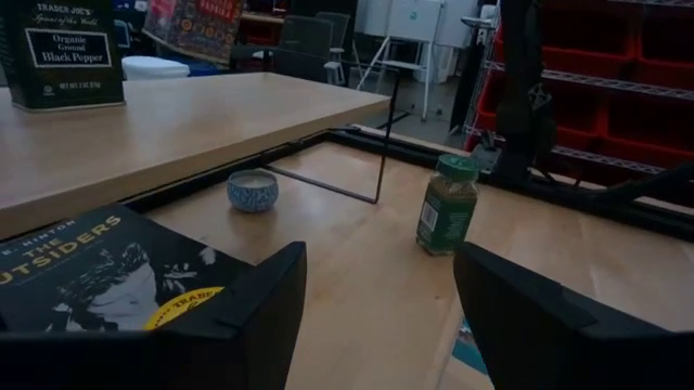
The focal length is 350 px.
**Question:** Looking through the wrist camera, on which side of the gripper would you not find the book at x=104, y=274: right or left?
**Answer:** right

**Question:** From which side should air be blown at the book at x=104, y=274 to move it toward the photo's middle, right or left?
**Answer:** left

